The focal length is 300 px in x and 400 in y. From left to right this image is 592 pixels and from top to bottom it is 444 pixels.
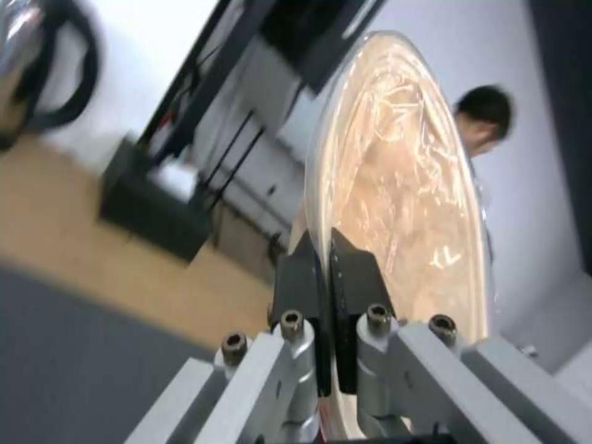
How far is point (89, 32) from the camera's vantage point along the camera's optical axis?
439 mm

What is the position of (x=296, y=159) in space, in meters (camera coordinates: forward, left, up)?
(2.769, -0.028, 0.459)

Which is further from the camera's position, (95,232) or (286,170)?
(286,170)

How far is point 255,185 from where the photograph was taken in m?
2.894

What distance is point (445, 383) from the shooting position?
69mm

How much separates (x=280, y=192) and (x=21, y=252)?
2.563 metres

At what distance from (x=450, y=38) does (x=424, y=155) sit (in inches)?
116.78

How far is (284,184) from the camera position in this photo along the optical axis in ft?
9.541

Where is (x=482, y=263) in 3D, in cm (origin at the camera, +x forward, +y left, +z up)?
(19.6, -12.5, -1.8)

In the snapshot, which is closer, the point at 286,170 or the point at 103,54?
the point at 103,54

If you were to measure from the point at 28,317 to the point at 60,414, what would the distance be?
0.332 ft

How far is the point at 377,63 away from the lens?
0.174m

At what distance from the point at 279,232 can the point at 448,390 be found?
3001 millimetres

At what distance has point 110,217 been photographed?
52.6cm

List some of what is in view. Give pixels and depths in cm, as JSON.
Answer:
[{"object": "bowl", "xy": [400, 204], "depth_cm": 19.0}]

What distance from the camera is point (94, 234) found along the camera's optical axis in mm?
512

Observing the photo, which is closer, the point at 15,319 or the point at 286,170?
the point at 15,319

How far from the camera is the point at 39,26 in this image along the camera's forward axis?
394 mm
